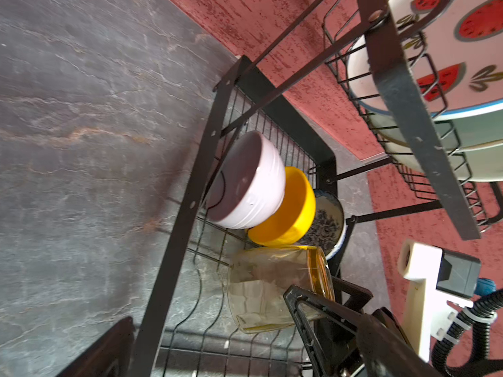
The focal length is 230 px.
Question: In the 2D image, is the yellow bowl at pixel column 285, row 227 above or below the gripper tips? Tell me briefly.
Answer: The yellow bowl at pixel column 285, row 227 appears above the gripper tips in the 2D image.

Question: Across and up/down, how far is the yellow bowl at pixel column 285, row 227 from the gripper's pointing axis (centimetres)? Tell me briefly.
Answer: Go 5.1 cm to the right and 6.4 cm down.

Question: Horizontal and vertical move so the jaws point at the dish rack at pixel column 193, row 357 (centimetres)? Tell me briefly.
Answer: 5.7 cm to the left and 17.2 cm down, roughly.

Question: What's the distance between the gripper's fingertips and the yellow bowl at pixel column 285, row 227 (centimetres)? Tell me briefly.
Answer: 19.0 cm.

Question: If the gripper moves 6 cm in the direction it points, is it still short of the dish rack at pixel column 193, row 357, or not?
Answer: yes

